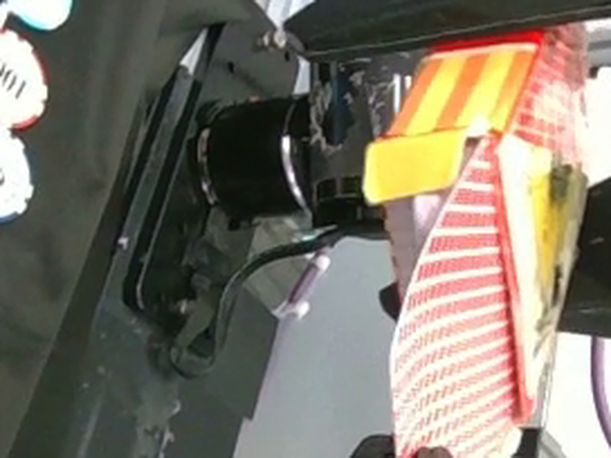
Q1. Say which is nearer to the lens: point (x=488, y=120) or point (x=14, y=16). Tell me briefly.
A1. Point (x=488, y=120) is in front.

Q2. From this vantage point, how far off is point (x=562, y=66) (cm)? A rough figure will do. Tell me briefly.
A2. Point (x=562, y=66) sits about 19 centimetres away.

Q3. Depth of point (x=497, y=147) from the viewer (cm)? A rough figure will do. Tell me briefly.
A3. I'd say 15 centimetres.

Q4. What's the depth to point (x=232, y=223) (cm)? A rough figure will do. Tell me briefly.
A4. That's 52 centimetres.

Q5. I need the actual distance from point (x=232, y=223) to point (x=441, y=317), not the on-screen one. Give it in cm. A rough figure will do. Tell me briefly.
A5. 38 centimetres

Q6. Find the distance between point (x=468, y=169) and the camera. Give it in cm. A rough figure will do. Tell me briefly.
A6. 14 centimetres.

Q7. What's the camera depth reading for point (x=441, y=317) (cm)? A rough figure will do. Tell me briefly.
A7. Close to 14 centimetres.

